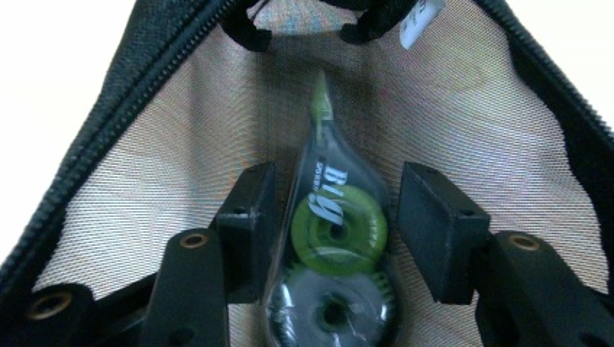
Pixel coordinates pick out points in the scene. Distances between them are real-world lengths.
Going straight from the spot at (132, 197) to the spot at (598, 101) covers nineteen centimetres.
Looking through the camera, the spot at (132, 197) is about thirteen centimetres away.
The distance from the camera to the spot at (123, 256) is thirteen centimetres.
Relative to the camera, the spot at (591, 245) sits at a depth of twelve centimetres.
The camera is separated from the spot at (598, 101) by twelve centimetres.
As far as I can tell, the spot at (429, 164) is thirteen centimetres from the camera.
